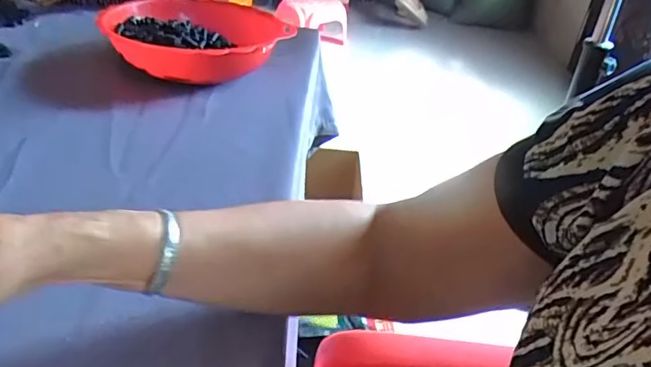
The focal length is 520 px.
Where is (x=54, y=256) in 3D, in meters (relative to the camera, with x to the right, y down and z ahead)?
(-0.143, 0.039, 0.280)

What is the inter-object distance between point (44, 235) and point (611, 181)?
0.282m

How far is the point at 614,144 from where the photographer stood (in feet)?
0.777

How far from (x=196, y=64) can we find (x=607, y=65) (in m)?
0.838

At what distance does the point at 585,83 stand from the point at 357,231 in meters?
0.926

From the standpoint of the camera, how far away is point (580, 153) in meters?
0.251

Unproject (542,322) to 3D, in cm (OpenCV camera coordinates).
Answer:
(10.5, 6.7, 25.1)

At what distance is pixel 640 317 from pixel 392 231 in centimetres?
17.4

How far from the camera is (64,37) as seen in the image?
85.1 centimetres

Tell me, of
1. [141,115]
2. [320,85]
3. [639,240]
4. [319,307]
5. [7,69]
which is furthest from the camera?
[320,85]

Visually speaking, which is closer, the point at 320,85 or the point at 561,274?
the point at 561,274

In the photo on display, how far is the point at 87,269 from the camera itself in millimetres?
299

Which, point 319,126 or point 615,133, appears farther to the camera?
point 319,126

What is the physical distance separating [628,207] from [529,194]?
56mm

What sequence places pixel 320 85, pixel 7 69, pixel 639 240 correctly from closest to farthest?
pixel 639 240, pixel 7 69, pixel 320 85

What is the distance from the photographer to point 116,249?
301 mm

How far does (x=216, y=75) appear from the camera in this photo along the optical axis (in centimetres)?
67.3

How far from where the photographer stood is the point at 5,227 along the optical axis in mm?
274

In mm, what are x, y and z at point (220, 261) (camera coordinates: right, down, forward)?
(-65, 48, 326)

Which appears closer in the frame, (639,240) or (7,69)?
(639,240)

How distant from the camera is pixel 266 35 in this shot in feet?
2.763

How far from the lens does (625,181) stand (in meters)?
0.225

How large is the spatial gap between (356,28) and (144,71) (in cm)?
231.3
